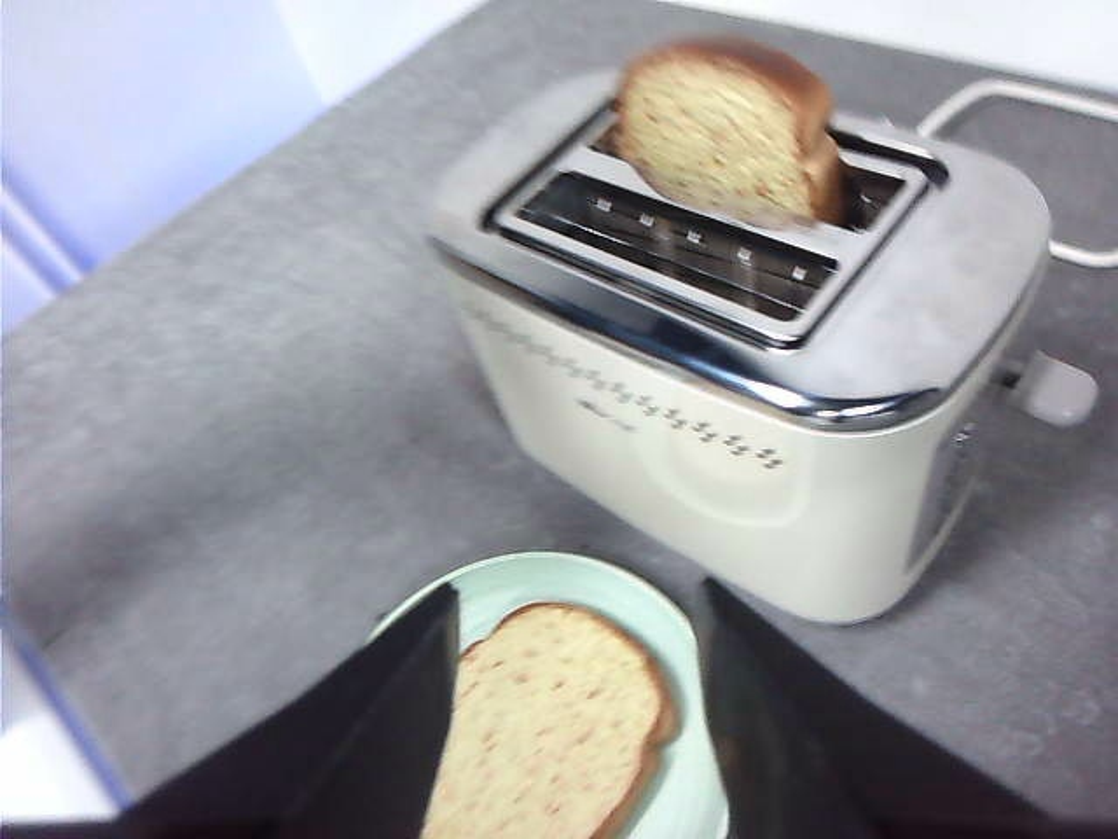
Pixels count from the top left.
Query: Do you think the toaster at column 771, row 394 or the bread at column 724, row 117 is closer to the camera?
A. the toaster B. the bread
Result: A. the toaster
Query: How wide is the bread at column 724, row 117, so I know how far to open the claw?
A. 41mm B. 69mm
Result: B. 69mm
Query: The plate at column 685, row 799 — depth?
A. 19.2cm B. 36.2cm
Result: B. 36.2cm
